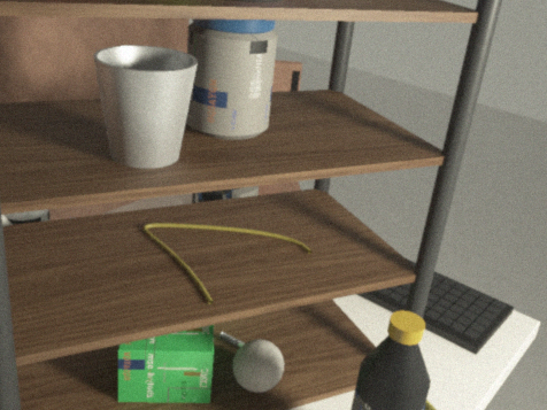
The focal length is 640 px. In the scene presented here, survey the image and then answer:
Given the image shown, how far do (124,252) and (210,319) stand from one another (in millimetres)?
143

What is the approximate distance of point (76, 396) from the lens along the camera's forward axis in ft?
2.213

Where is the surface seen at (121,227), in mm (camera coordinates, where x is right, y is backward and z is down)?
(-172, -722, 26)

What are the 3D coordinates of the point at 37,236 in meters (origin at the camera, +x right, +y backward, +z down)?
(-0.255, -0.688, 0.034)

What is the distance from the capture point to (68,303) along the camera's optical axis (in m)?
0.588

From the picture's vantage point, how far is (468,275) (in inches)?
107.97

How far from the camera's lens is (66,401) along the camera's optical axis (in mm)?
667

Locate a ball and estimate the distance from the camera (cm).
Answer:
[257, 365], 67.7 cm

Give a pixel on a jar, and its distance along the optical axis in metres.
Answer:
(231, 76), 0.580 metres

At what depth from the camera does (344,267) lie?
2.280 ft

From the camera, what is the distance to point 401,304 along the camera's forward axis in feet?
2.887

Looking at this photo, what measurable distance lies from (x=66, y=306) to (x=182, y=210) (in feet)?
0.731

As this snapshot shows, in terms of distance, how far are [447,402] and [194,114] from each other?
43.8 centimetres

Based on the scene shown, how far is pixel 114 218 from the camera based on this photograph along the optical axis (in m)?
0.740

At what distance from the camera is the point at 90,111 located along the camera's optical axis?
64.5 centimetres
